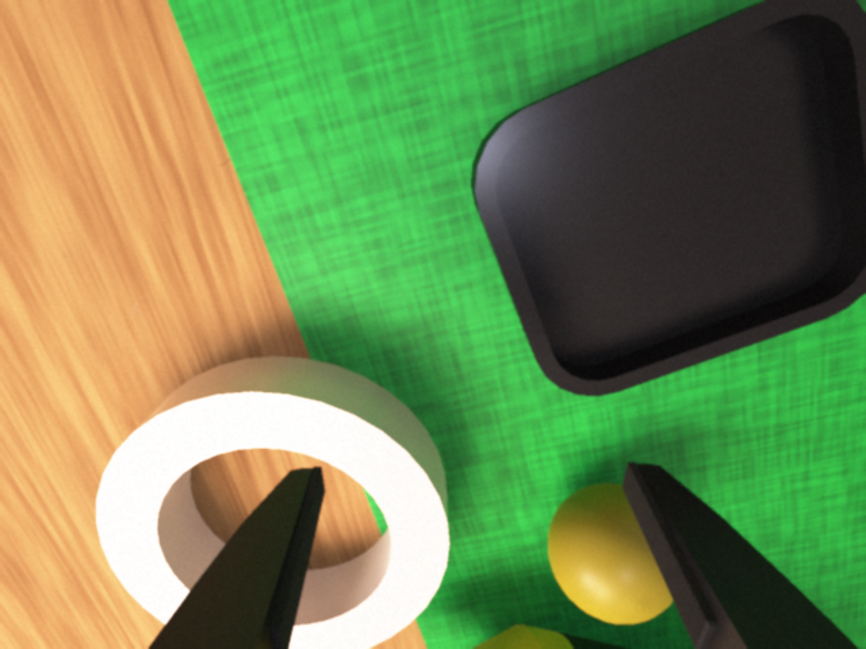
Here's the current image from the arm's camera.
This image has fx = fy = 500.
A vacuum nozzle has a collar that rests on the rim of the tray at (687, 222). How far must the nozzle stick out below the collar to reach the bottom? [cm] 1 centimeter.
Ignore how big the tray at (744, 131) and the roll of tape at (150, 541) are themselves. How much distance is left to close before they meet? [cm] 5 centimeters.
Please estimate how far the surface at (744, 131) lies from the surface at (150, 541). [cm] 22 centimeters.
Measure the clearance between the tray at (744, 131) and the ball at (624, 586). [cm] 4 centimeters.
